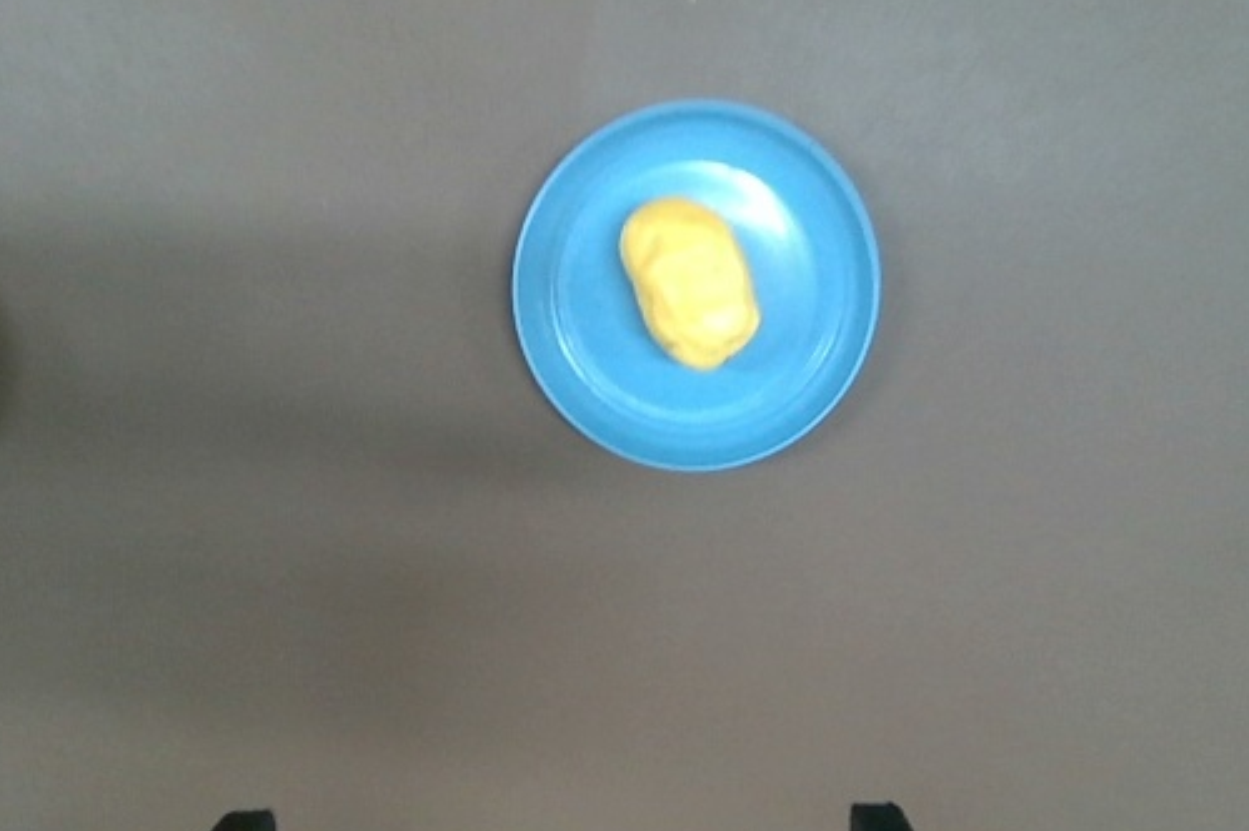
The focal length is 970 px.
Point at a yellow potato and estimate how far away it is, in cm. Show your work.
Pixel: (682, 254)
Edge pixels: (658, 198), (723, 361)
Apparent size = sqrt((723 - 658)^2 + (361 - 198)^2) = 175 px
Actual size: about 8.9 cm
Distance from the camera = focal length * actual size / apparent size = 970 * 8.9 / 175 = 49.3 cm
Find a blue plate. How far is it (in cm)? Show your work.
Pixel: (664, 414)
Edge pixels: (566, 416), (826, 155)
Apparent size = sqrt((826 - 566)^2 + (416 - 155)^2) = 368 px
Actual size: about 19.7 cm
Distance from the camera = focal length * actual size / apparent size = 970 * 19.7 / 368 = 51.9 cm
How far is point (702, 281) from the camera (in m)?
0.484
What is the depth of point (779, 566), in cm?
58.5
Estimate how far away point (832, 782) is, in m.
0.624
